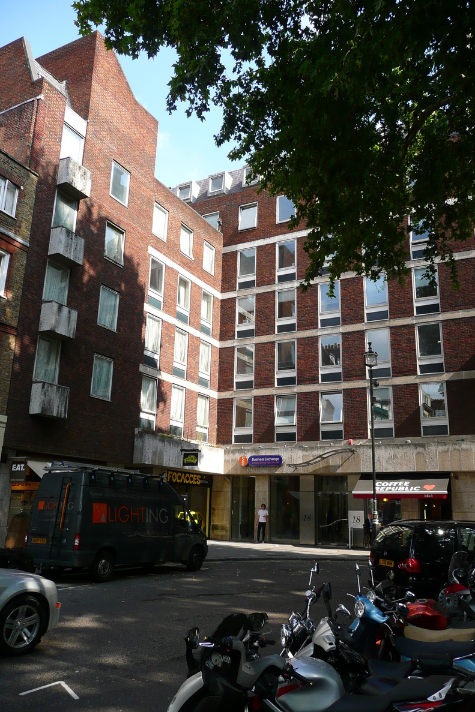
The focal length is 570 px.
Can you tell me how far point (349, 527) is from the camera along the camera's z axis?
87.1ft

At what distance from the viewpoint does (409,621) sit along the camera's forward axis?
5.91 m

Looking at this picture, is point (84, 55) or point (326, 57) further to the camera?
point (84, 55)

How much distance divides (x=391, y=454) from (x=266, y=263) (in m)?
12.8

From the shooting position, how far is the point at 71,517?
12754 mm

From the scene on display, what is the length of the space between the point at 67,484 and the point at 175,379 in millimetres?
16018

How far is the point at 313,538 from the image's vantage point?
27946mm

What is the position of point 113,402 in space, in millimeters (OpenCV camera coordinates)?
(-5188, 1964, 24074)

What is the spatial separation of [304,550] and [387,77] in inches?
785

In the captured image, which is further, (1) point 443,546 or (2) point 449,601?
(1) point 443,546

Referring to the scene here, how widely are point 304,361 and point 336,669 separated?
85.9ft

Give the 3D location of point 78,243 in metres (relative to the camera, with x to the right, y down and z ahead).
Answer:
(-6.12, -4.36, 22.14)

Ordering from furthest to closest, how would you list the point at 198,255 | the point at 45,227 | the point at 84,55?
1. the point at 198,255
2. the point at 84,55
3. the point at 45,227

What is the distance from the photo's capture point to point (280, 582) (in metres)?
13.7

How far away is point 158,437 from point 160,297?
7.17 metres

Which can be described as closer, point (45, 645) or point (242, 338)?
point (45, 645)

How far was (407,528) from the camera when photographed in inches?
434

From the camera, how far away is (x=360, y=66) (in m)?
8.10

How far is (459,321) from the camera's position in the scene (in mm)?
26482

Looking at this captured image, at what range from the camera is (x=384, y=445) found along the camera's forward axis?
1041 inches

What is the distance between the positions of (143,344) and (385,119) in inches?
700

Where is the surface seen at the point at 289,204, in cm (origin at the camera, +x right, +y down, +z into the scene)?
(298, -862, 3267)

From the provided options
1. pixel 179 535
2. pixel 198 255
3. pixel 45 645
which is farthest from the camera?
pixel 198 255
